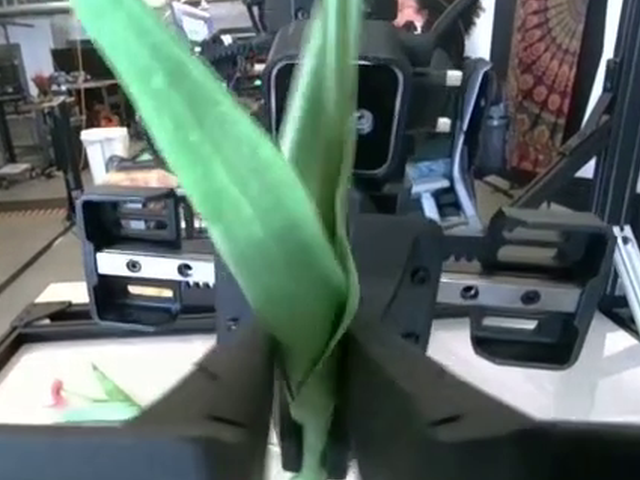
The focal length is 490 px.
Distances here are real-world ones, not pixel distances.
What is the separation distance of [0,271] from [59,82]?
7.561ft

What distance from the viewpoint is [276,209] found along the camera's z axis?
8.1 centimetres

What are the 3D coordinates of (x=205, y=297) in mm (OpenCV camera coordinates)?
(-41, 21, 171)

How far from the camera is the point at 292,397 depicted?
0.336ft

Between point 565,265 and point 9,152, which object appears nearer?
point 565,265

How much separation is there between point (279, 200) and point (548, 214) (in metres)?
0.12

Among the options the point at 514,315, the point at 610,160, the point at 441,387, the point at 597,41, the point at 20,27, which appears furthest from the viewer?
the point at 20,27

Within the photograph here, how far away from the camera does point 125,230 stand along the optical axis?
0.580 ft

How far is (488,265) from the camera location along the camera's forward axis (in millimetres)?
181

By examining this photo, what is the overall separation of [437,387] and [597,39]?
3.37 m

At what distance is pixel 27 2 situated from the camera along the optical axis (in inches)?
168.03

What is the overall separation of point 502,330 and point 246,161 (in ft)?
0.47

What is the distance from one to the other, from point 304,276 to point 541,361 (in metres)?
0.13

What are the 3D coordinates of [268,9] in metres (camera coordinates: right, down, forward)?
(-0.023, -0.100, 0.212)

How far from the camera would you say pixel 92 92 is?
4570 millimetres

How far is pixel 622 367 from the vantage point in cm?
52.9

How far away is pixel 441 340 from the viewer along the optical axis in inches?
22.62

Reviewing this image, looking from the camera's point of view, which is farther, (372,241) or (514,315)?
(514,315)

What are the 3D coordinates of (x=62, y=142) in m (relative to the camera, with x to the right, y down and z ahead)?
(-2.323, -0.885, 4.161)

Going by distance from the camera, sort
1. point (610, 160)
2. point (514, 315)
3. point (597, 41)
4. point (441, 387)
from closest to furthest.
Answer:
point (441, 387) < point (514, 315) < point (610, 160) < point (597, 41)

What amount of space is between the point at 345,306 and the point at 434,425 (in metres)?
0.04

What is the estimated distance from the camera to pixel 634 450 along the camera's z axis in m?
0.04
